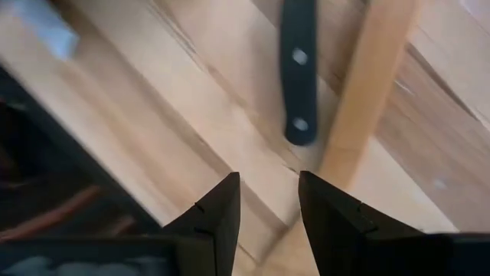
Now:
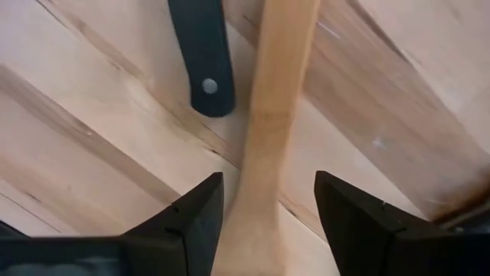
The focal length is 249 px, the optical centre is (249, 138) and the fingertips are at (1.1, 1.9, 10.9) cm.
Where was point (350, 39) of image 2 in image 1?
[422, 96]
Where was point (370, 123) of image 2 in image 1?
[433, 166]
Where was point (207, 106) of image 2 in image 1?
[295, 136]
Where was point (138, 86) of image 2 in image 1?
[244, 115]
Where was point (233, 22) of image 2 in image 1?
[323, 76]
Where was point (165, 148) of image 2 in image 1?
[255, 162]
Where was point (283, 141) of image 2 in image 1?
[351, 170]
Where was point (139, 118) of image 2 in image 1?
[240, 138]
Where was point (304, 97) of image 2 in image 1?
[374, 139]
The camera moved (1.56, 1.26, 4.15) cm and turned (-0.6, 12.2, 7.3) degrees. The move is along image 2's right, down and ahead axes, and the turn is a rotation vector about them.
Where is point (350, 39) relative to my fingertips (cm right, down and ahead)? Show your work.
In image 1: (422, 96)
Lens distortion: small
Corrected for the turn = (422, 96) rotated by (0.6, -12.2, -7.3) degrees = (347, 82)
Shift in y = 82 − 39 = 43 px
Pixels from centre = 82 − 138 = -56 px
Depth = (focal length × move down − pixels from centre × move ahead) ÷ shift = (249 × 1.26 − (-56) × 4.15) ÷ 43 = (313.74 − (-232.4)) ÷ 43 = 546.14 ÷ 43 = 12.7 cm
Right of the camera = (x − centre x) × depth ÷ focal length = (350 − 249) × 12.7 ÷ 249 = 5.2 cm
Down from the camera = (y − centre y) × depth ÷ focal length = (39 − 138) × 12.7 ÷ 249 = -5.0 cm
From the fingertips = (right, down, depth) − fingertips = (5.2, -5.0, 12.7) − (1.1, 1.9, 10.9) = (4.1, -6.9, 1.8) cm
If I closed now, would that point be between the fingertips? no
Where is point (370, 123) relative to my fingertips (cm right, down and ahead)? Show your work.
In image 1: (433, 166)
Lens distortion: small
Corrected for the turn = (433, 166) rotated by (0.6, -12.2, -7.3) degrees = (363, 143)
Shift in y = 143 − 123 = 20 px
Pixels from centre = 143 − 138 = 5 px
Depth = (focal length × move down − pixels from centre × move ahead) ÷ shift = (249 × 1.26 − 5 × 4.15) ÷ 20 = (313.74 − 20.75) ÷ 20 = 292.99 ÷ 20 = 14.6 cm
Right of the camera = (x − centre x) × depth ÷ focal length = (370 − 249) × 14.6 ÷ 249 = 7.1 cm
Down from the camera = (y − centre y) × depth ÷ focal length = (123 − 138) × 14.6 ÷ 249 = -0.9 cm
From the fingertips = (right, down, depth) − fingertips = (7.1, -0.9, 14.6) − (1.1, 1.9, 10.9) = (6.0, -2.8, 3.7) cm
If I closed now, would that point be between the fingertips? no
